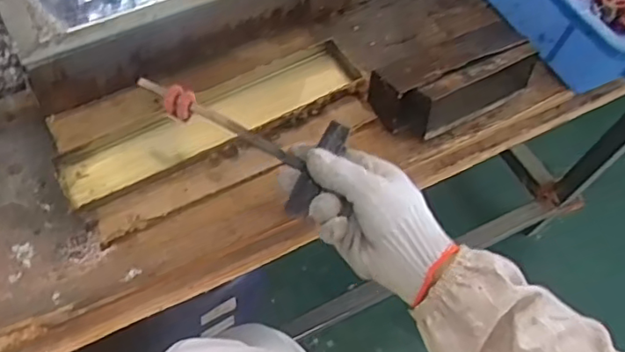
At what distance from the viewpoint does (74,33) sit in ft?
1.62

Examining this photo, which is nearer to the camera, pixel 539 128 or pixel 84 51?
pixel 84 51

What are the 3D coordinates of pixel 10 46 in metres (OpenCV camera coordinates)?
(-0.252, -0.108, 0.474)

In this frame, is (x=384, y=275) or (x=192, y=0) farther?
(x=192, y=0)

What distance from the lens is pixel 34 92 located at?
487 mm

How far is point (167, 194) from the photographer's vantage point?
514 millimetres

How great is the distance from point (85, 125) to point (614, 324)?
2355 millimetres

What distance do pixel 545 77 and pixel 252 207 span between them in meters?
0.32

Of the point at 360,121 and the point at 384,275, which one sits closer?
the point at 384,275

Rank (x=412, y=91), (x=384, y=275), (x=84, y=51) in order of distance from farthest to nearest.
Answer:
1. (x=412, y=91)
2. (x=84, y=51)
3. (x=384, y=275)

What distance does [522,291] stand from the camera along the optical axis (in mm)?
414

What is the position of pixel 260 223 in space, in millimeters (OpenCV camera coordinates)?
(-47, 42, 512)

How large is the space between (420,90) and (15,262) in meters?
0.38

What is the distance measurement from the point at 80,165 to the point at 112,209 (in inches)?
2.09

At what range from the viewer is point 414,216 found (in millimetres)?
440

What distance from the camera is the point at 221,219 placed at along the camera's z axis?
511 mm

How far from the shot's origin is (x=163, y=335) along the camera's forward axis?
0.91 m

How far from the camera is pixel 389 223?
432 millimetres

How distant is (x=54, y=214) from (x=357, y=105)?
0.30 metres

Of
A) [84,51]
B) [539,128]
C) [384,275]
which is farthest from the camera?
[539,128]

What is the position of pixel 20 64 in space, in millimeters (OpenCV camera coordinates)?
(-244, -93, 474)

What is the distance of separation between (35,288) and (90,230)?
0.221 feet

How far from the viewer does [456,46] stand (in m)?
0.59
